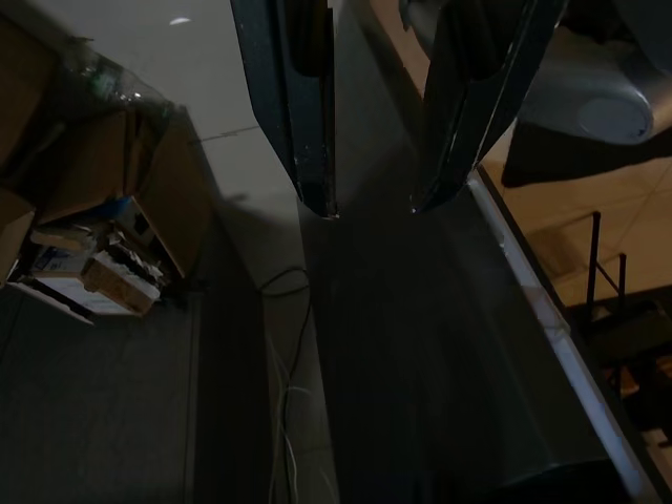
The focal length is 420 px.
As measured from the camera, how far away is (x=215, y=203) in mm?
1128

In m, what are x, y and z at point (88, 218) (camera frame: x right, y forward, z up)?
(-0.442, 0.736, 0.072)

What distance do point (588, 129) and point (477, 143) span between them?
0.408 m

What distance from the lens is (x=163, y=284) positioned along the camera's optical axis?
0.808 metres

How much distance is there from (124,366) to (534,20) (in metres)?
0.928

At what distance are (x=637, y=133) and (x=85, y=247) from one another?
784 millimetres

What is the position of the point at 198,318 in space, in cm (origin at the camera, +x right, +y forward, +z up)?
(-28.6, 86.5, -12.4)

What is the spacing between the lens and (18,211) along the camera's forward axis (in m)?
0.613

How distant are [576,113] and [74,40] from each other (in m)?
0.866

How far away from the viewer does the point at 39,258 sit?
2.353ft

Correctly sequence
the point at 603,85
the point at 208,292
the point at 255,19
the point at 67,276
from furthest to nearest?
the point at 208,292
the point at 67,276
the point at 603,85
the point at 255,19

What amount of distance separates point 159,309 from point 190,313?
75mm

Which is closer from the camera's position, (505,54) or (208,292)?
(505,54)

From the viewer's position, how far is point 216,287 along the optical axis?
0.995 metres

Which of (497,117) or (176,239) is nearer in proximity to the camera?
(497,117)

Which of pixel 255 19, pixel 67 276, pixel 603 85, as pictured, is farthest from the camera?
pixel 67 276

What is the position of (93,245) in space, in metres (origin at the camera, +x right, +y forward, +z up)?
(-0.418, 0.713, 0.024)

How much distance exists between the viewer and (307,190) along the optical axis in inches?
3.54

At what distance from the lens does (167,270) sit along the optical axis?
824mm

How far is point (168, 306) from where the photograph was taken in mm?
882

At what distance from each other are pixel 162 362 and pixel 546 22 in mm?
877

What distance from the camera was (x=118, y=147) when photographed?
77.1cm
